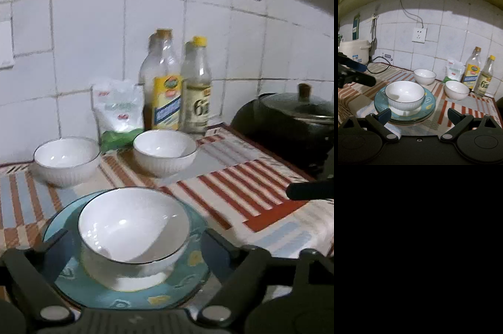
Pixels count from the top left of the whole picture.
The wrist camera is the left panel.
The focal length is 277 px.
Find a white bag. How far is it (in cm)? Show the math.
Location: (119, 108)
Opposite edges: (114, 79), (126, 145)
Span in the image = sqrt((126 - 114)**2 + (145 - 79)**2) = 67 px
Actual span ~ 14.5 cm
Distance = focal length * actual span / span in the image = 277 * 14.5 / 67 = 59.9 cm
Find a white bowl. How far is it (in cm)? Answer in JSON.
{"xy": [133, 227], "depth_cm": 31.5}
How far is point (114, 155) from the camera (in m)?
0.58
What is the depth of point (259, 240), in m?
0.37
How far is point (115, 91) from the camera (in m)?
0.57
